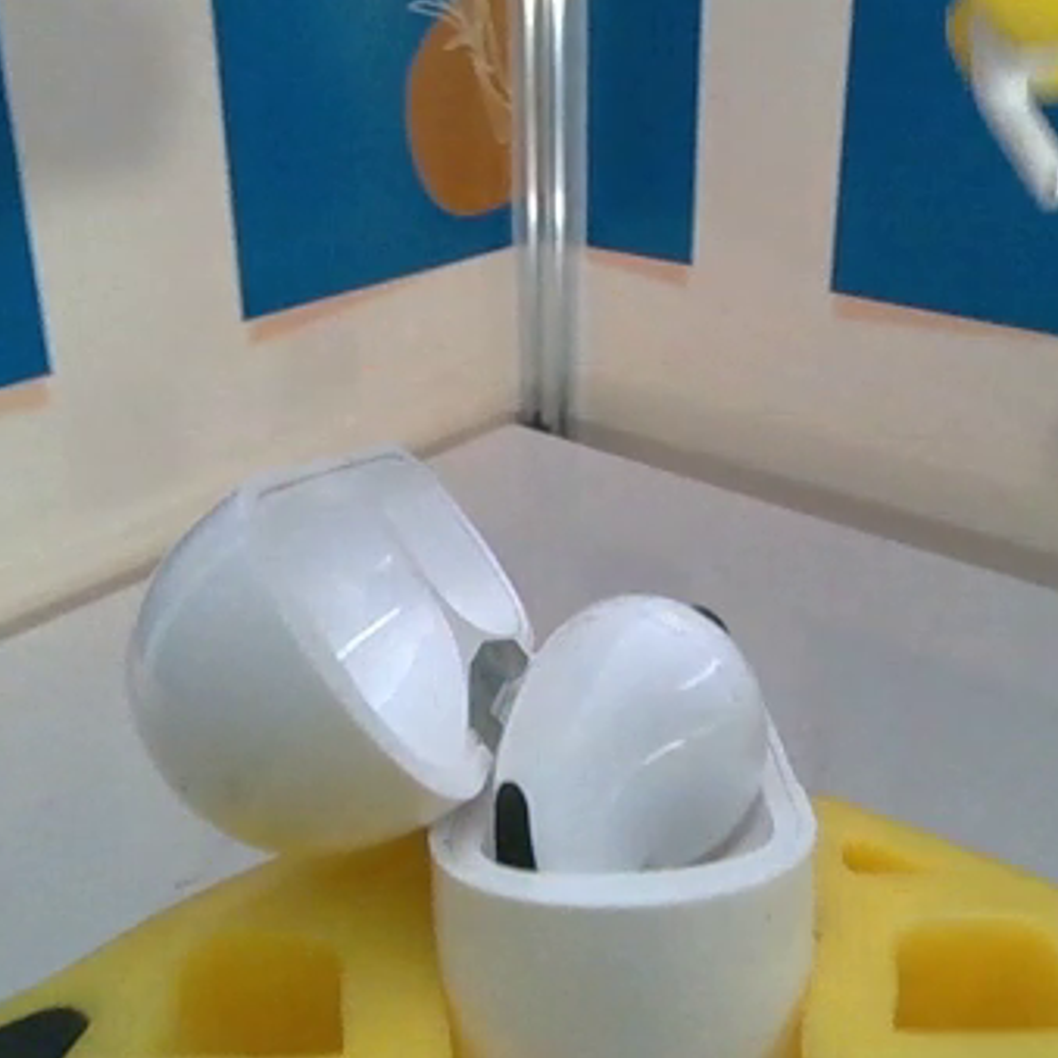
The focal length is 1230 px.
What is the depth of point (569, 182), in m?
0.92
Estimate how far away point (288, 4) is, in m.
0.73
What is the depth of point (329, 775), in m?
0.06
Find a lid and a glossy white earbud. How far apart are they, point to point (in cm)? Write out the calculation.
Lid: pixel (332, 635), depth: about 6.4 cm
Glossy white earbud: pixel (635, 741), depth: about 6.6 cm
Difference across the image: about 1.7 cm
Depth difference = 6.6 - 6.4 = 0.2 cm
Distance = sqrt(difference across the image^2 + depth difference^2) = sqrt(1.7^2 + 0.2^2) = 1.7 cm
